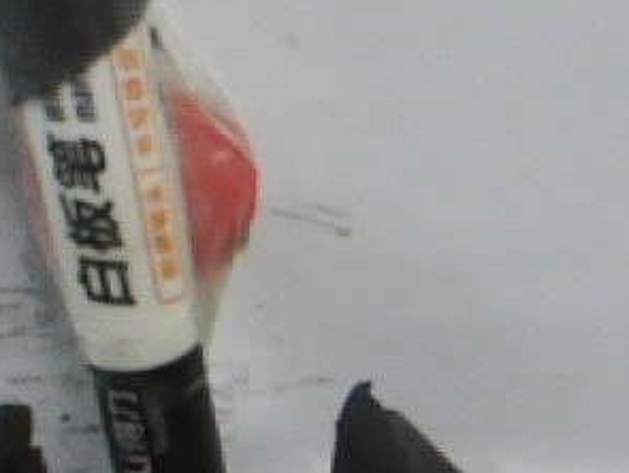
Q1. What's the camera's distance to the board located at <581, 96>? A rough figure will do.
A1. 6 inches

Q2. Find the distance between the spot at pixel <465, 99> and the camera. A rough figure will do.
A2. 6 inches

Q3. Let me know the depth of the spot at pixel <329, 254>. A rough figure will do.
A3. 6 inches

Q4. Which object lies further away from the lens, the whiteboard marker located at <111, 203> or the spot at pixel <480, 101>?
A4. The spot at pixel <480, 101>

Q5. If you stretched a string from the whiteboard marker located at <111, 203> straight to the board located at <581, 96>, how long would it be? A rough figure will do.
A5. 3 inches

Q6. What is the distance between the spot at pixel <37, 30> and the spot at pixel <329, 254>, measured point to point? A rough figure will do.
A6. 2 inches

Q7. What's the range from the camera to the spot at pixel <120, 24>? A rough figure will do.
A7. 4 inches

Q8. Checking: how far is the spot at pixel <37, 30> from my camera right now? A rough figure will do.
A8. 4 inches

